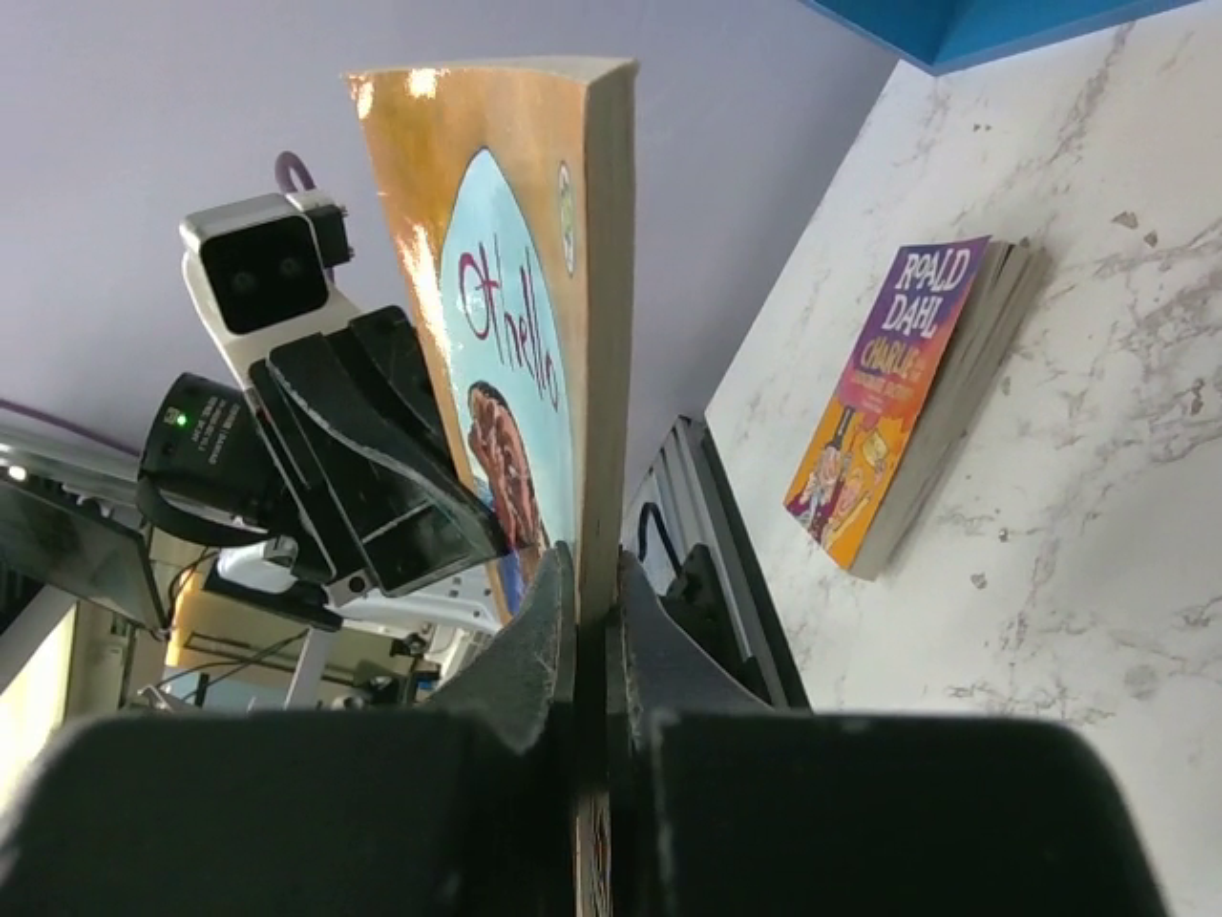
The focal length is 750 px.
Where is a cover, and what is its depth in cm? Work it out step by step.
Pixel: (854, 453)
Endpoints: (815, 539), (949, 243)
Size in pixels = sqrt((949 - 815)^2 + (539 - 243)^2) = 325 px
True size ≈ 19.5 cm
Distance = focal length * true size / size in pixels = 750 * 19.5 / 325 = 45.0 cm
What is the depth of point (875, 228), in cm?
57.1
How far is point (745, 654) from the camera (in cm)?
54.8
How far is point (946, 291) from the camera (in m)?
0.420
